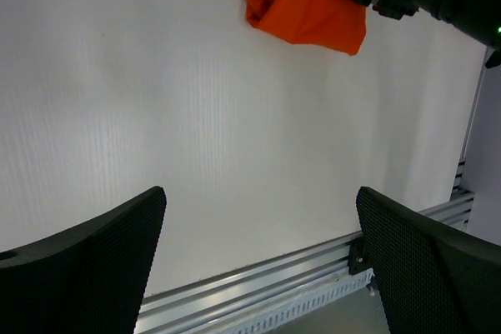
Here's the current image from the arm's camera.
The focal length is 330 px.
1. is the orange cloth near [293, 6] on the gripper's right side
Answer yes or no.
Yes
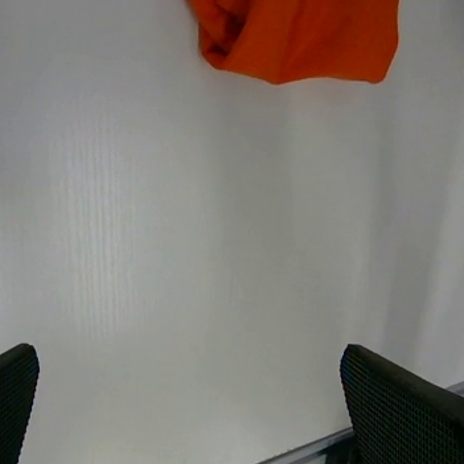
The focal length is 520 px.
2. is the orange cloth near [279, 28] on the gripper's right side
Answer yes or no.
Yes
